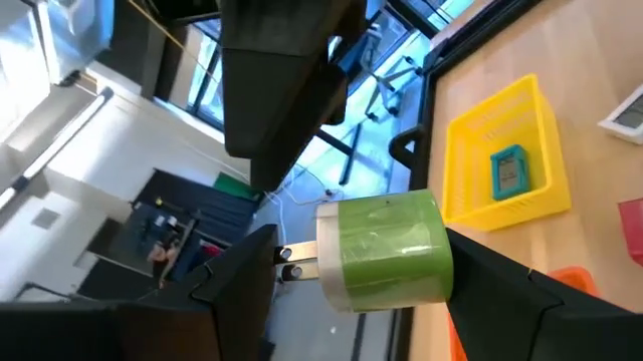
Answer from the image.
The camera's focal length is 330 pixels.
> When you look at this photo, can you tell me which of the two, the spot at pixel column 539, row 173 or the green block at pixel column 383, row 249, is positioned farther away from the camera that took it?
A) the spot at pixel column 539, row 173
B) the green block at pixel column 383, row 249
A)
> what is distance of the spot at pixel column 355, row 207 to the camera
A) 0.095 meters
B) 0.052 meters
C) 0.028 meters
D) 0.016 meters
A)
> How much distance separates the camera from the yellow bin at pixel column 473, row 158?
A) 0.147 meters
B) 0.207 meters
C) 0.292 meters
D) 0.412 meters
D)
> How much distance separates the camera from the spot at pixel column 314, row 276?
A) 0.051 meters
B) 0.097 meters
B)
> Quick check: how far is the spot at pixel column 355, row 207 from the yellow bin at pixel column 473, row 158?
A) 0.883 meters
B) 0.367 meters
C) 1.369 meters
D) 0.569 meters
B)
> Which sits closer to the camera, the spot at pixel column 41, row 280 or the spot at pixel column 510, row 319, in this frame?
A) the spot at pixel column 510, row 319
B) the spot at pixel column 41, row 280
A)
